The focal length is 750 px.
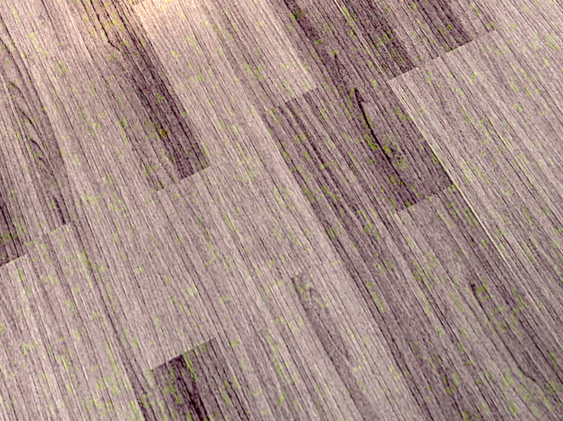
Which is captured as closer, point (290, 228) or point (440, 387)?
point (440, 387)

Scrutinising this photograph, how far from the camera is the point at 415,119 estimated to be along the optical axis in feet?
4.50

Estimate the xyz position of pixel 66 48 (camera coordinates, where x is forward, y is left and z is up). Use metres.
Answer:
(1.49, 0.43, 0.33)

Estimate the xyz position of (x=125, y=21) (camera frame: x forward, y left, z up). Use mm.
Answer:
(1505, 317, 384)

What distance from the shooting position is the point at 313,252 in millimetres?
1301

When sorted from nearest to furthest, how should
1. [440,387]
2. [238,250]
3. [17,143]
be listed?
[440,387] < [238,250] < [17,143]

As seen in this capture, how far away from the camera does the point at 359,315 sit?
1256mm

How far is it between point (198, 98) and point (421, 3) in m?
0.47

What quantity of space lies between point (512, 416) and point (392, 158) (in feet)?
1.53

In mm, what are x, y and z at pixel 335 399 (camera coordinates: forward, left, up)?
(1213, -84, -296)

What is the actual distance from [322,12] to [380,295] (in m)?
0.58

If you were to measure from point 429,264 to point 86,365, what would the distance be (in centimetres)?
60

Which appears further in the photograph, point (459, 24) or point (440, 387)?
point (459, 24)

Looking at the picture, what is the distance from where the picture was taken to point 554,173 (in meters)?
1.31

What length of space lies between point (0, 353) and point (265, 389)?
1.49 ft

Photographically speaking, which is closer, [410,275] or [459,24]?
[410,275]

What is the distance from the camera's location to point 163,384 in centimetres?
124

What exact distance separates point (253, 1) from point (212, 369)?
73 cm

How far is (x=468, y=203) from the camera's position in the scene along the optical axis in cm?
131

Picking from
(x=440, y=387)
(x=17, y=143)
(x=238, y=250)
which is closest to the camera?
(x=440, y=387)

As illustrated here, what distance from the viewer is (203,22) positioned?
149cm

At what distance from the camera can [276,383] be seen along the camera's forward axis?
1.23 metres

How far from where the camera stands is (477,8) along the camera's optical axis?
1.44m
